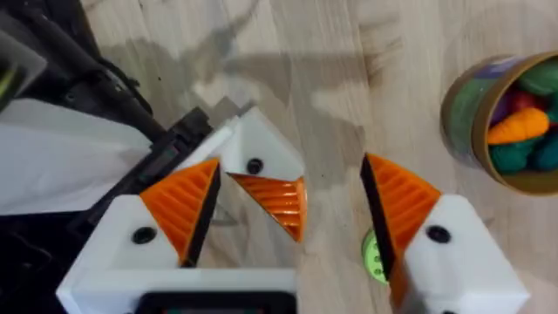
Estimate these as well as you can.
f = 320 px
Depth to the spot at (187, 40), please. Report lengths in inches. Somewhere near 14.0 inches.
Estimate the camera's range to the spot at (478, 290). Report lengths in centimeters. It's roughly 9.9 centimeters from the lens.
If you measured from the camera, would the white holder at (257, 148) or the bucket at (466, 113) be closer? I'd say the white holder.
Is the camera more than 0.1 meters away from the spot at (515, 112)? yep
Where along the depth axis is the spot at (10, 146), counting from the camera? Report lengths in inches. Looks like 5.0 inches.
